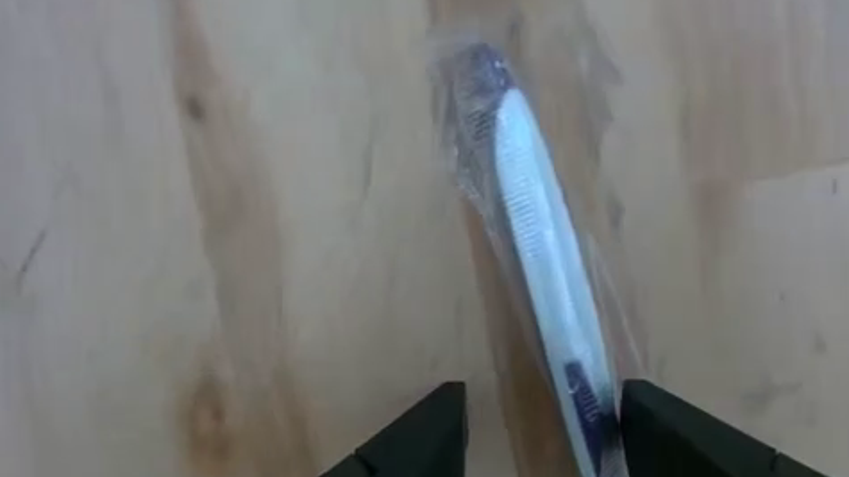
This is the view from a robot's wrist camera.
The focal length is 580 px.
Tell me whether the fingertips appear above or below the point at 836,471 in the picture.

above

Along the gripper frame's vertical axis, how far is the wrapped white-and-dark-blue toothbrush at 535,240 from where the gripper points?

up by 1.2 inches

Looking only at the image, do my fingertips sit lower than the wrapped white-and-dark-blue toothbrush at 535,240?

yes

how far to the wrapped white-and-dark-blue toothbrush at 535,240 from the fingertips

1.2 inches

